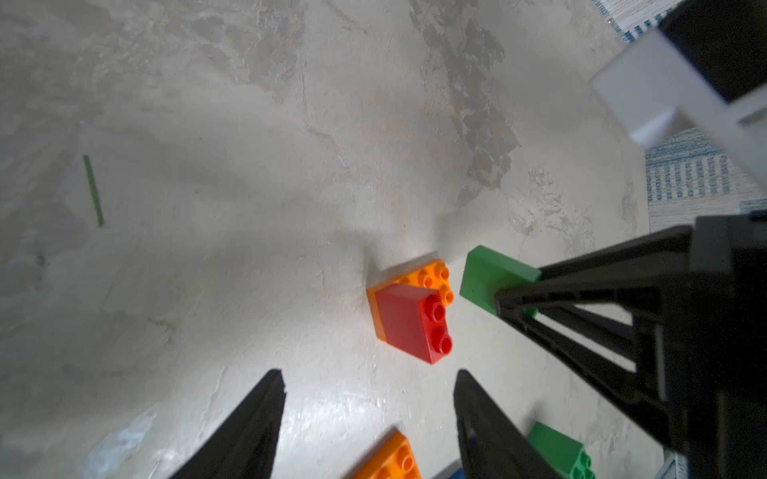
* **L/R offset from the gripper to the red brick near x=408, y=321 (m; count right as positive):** +0.020
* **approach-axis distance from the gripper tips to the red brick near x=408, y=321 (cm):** 4.5
